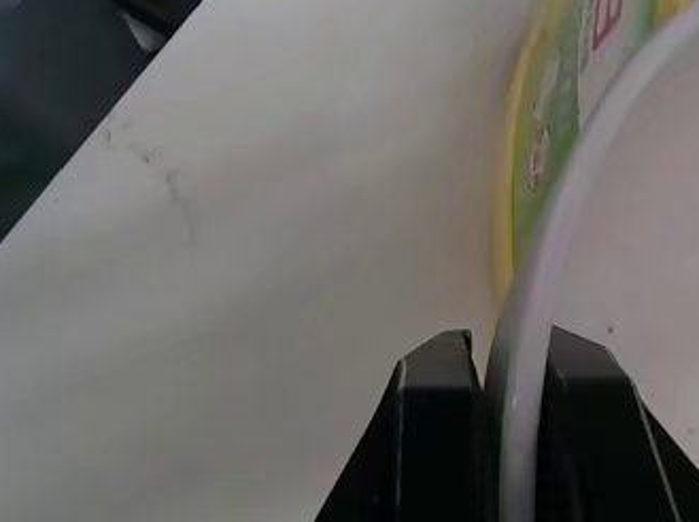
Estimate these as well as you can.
- Find the depth of the point at 113,147.
- About 27.8 centimeters from the camera.
- Depth to the point at 156,77, please.
- It's about 28.8 centimeters away.
- Does the point at 156,136 appear deeper in the image than the point at 666,444? Reply YES or NO.
- YES
- Let me check the distance from the point at 317,130 to the point at 156,77.
- 5.5 centimeters or so.
- Say the depth of the point at 124,145.
- Roughly 27.9 centimeters from the viewpoint.
- Find the distance between the point at 124,145 and the point at 113,147.
- Just about 0.3 centimeters.
- So how far away from us is the point at 173,402 in this picture?
- Close to 26.2 centimeters.
